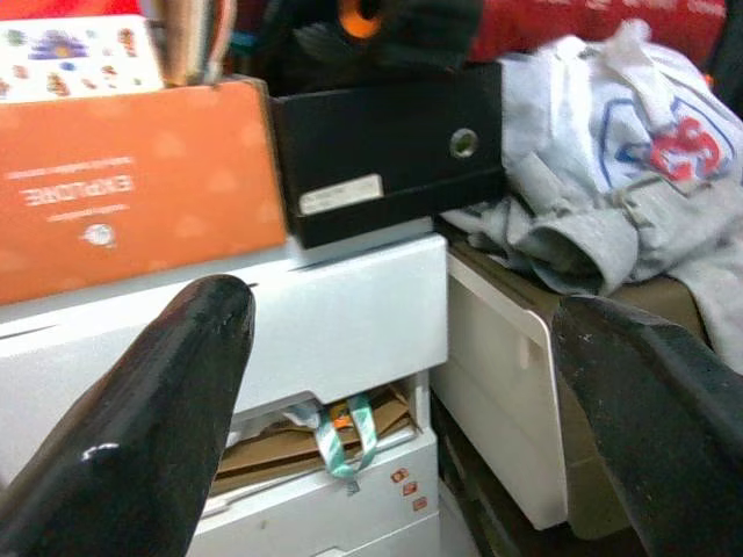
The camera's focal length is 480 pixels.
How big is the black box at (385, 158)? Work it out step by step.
Real span ≈ 19.0 cm
Opposite edges: (281, 175), (501, 140)
Apparent span = √((501 − 281)² + (175 − 140)²) = 223 px
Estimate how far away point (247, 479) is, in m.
0.503
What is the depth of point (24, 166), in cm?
30.9
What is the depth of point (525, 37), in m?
0.519
